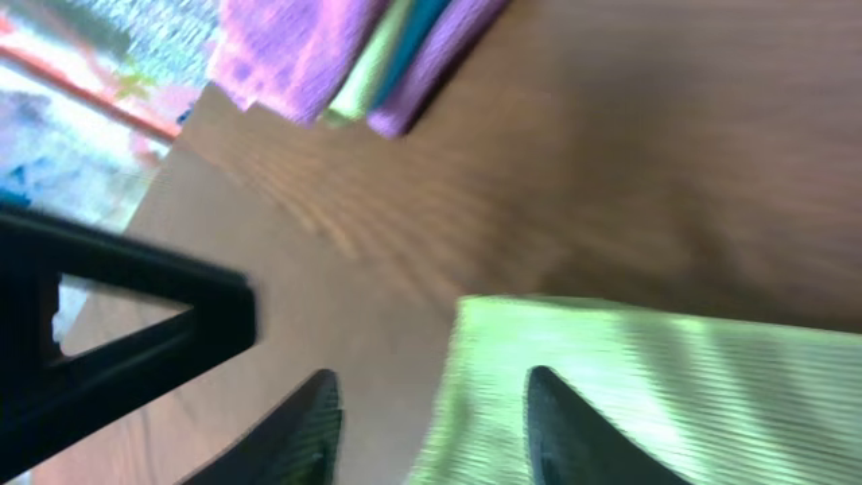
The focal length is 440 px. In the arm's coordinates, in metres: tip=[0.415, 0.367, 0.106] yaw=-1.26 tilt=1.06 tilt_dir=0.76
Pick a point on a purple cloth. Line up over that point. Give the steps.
Purple cloth: at (291, 42)
Where the gripper would land: (597, 431)
Offset right in the picture ≈ -0.132 m
Offset up in the picture ≈ 0.236 m
Picture right, in the arm's axes = (cos(yaw), sin(yaw)) = (cos(-1.26), sin(-1.26)) = (0.306, -0.952)
Picture up, in the arm's axes = (-sin(yaw), cos(yaw)) = (0.952, 0.306)
Move = offset right × picture right + offset up × picture up = -0.132 × (0.306, -0.952) + 0.236 × (0.952, 0.306) = (0.184, 0.198) m
Goal = tip + move = (0.415, 0.367) + (0.184, 0.198) = (0.599, 0.565) m
Distance to move = √(0.184² + 0.198²) = 0.270 m
Lined up to begin with (within 0.02 m)? 0.270 ≥ 0.02, so no
